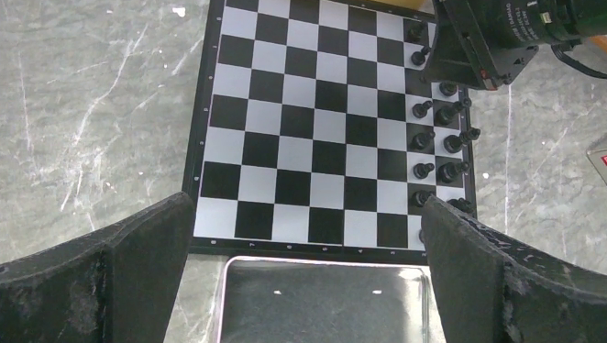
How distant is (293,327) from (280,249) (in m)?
0.067

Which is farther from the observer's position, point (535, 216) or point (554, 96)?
point (554, 96)

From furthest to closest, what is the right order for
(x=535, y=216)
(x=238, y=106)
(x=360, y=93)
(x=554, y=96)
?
(x=554, y=96)
(x=535, y=216)
(x=360, y=93)
(x=238, y=106)

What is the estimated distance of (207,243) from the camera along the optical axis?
13.01 inches

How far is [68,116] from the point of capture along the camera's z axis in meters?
0.346

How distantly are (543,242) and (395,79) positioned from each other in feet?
0.789

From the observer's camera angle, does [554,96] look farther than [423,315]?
Yes

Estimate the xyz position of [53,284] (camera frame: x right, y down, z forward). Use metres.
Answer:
(-0.046, 0.021, 0.075)

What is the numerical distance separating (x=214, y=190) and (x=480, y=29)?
242mm

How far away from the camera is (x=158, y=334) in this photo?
0.400ft

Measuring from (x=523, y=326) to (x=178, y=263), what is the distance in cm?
10.5

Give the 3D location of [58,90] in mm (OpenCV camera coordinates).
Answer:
(-212, -71, 349)

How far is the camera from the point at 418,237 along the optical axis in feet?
1.222

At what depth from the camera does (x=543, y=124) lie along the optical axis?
1.510ft

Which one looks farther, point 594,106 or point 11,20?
point 594,106

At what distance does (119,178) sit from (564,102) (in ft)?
1.678

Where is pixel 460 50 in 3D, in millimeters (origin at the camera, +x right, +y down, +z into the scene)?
(130, -100, 317)

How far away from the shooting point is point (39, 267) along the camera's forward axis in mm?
82

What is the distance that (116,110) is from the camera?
35.5 centimetres

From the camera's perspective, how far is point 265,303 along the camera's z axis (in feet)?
1.119

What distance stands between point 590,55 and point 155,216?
0.606m

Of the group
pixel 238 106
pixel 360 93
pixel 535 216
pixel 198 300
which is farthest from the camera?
pixel 535 216

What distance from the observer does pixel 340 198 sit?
364mm
